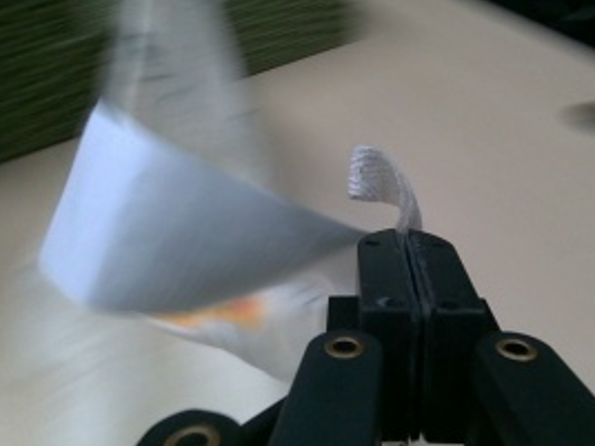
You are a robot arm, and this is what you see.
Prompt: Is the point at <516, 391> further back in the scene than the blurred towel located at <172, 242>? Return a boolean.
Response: False

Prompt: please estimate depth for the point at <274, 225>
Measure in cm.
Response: The camera is 12.2 cm from the point at <274, 225>.

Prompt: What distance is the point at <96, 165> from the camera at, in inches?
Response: 5.2 in, roughly.

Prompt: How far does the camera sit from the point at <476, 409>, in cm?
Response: Approximately 6.7 cm.

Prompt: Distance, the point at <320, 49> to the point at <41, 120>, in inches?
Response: They're about 9.7 in apart.

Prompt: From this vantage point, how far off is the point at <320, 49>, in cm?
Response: The depth is 46.6 cm.

